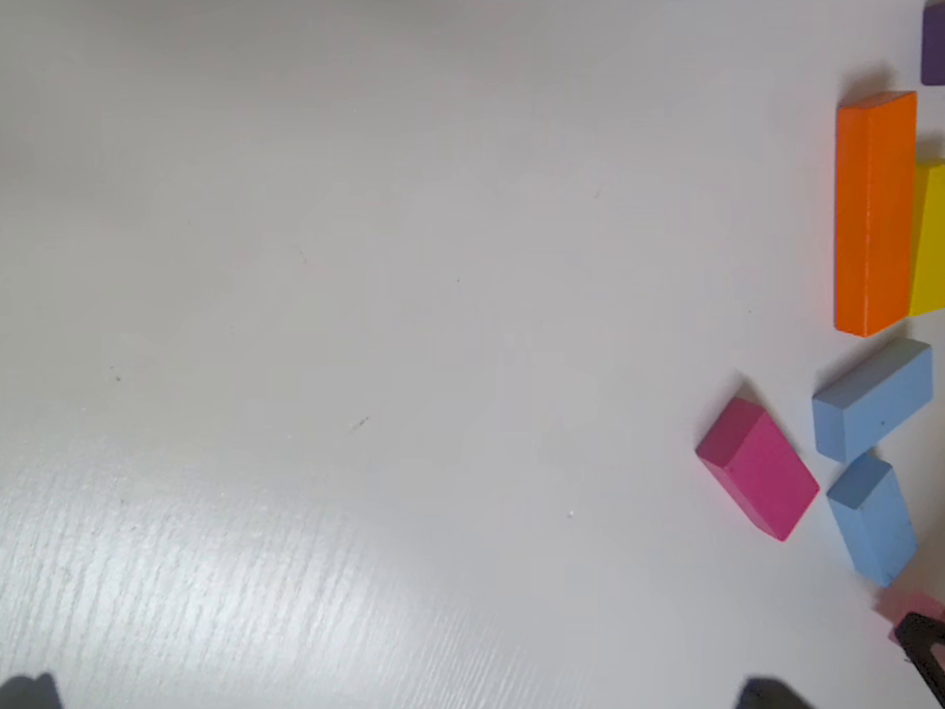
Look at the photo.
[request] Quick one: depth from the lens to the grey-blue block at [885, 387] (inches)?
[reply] 11.9 in
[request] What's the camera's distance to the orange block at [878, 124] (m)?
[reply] 0.264 m
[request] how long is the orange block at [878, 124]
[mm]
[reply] 92 mm
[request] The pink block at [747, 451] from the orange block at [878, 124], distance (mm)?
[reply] 127 mm
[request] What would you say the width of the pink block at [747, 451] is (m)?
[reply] 0.032 m
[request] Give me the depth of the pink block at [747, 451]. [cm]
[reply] 27.4 cm
